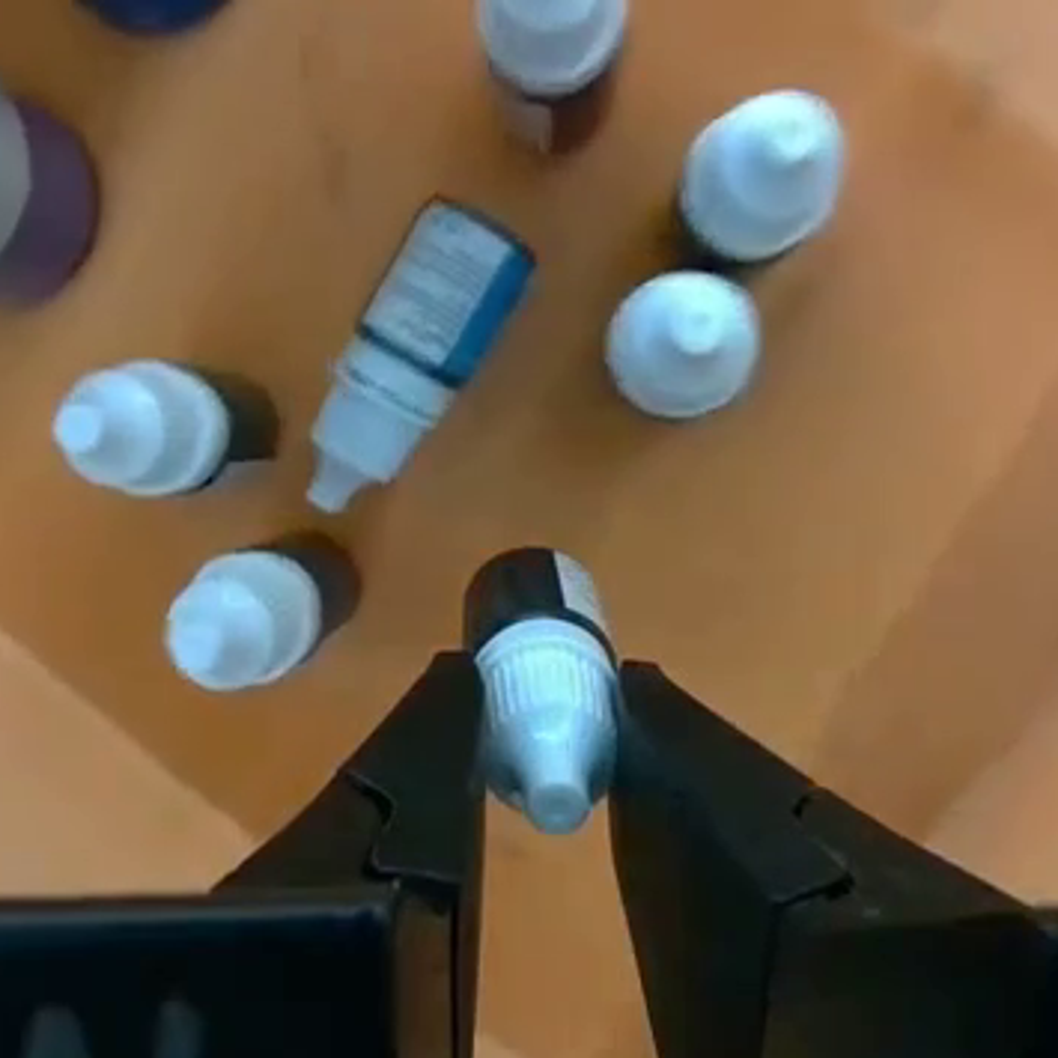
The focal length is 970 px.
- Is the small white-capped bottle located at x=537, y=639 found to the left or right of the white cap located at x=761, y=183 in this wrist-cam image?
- left
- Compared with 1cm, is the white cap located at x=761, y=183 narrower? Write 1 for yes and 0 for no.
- 0
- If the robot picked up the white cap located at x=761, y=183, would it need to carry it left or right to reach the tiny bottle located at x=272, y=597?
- left
